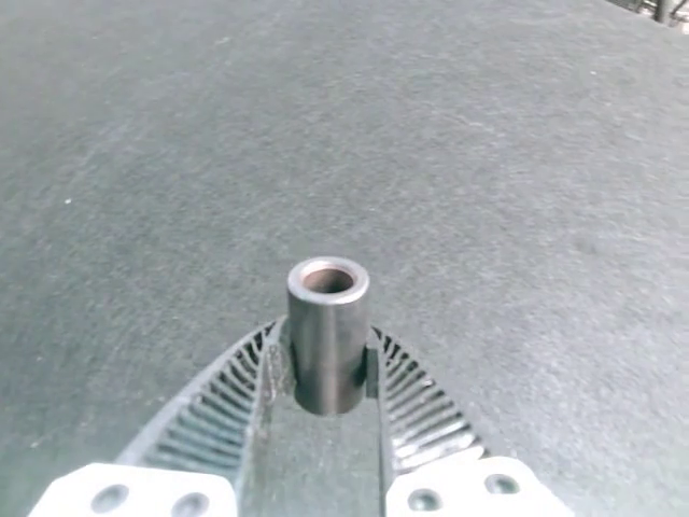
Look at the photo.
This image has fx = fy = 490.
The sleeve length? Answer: It comes to about 42 mm.
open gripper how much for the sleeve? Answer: Approximately 20 mm.
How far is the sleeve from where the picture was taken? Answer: Estimated at 113 mm.
